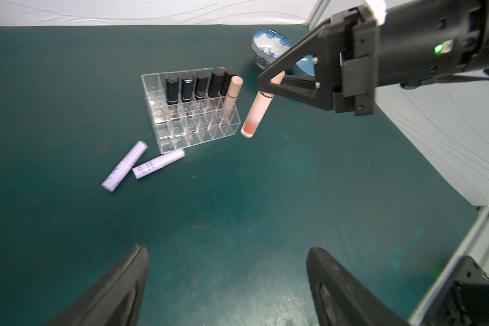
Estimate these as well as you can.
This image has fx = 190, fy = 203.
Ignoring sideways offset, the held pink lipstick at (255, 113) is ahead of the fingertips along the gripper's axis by 157 mm.
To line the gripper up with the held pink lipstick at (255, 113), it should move 33 mm right and 23 mm up.
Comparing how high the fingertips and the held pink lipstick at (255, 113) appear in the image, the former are lower.
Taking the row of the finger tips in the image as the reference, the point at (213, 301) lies below it.
